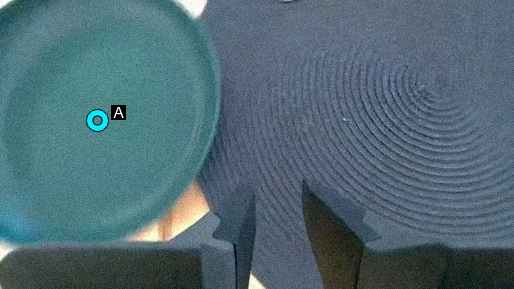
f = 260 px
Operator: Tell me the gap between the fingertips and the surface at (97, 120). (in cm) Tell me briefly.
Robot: About 16.7 cm from the surface at (97, 120).
